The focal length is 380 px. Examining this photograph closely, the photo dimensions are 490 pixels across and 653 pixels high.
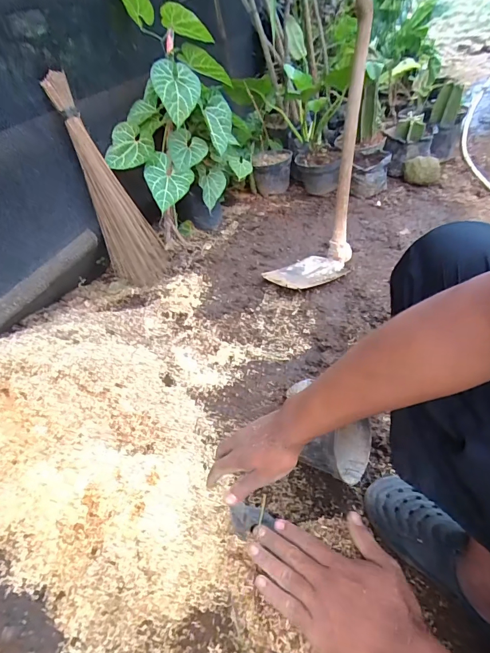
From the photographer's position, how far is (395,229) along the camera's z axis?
4.332ft

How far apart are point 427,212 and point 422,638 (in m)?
1.335

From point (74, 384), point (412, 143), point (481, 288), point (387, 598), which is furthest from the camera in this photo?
point (412, 143)

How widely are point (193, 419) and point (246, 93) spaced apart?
4.678ft

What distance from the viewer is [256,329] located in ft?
3.337

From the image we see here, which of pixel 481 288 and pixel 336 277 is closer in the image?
pixel 481 288

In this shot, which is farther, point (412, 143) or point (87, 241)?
point (412, 143)

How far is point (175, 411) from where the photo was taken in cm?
78.8

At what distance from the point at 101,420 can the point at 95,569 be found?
0.242m

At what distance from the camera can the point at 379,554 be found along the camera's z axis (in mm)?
397

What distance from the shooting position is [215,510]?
64.5 centimetres

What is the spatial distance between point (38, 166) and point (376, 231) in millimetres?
1027

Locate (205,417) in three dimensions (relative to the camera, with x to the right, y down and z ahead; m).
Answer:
(-0.083, 0.192, 0.804)

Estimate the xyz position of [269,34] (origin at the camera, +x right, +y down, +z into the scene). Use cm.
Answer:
(10.2, -120.2, 157.1)

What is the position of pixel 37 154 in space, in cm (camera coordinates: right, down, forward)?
(-49.8, -41.3, 91.7)

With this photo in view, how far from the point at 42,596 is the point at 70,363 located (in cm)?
38.2

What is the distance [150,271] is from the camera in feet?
3.810

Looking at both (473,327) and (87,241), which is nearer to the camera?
(473,327)

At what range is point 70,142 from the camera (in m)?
1.002

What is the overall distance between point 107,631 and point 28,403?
15.64 inches

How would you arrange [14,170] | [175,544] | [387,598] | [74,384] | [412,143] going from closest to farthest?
[387,598]
[175,544]
[74,384]
[14,170]
[412,143]

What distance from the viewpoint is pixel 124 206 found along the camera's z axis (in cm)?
106.5

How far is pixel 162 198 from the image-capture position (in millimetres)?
1110
